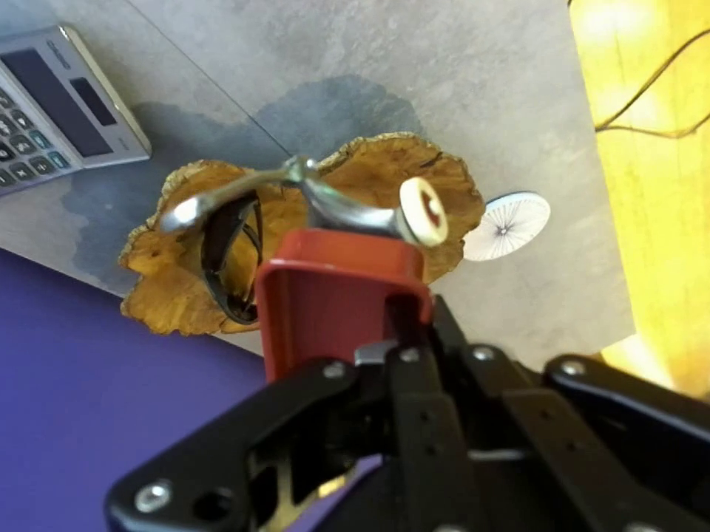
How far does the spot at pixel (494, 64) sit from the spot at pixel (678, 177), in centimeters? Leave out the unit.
207.8
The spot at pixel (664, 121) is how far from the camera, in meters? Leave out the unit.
1.861
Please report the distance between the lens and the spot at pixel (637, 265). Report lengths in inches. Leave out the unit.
105.3
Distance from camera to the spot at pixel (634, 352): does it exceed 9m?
No
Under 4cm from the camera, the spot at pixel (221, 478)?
No
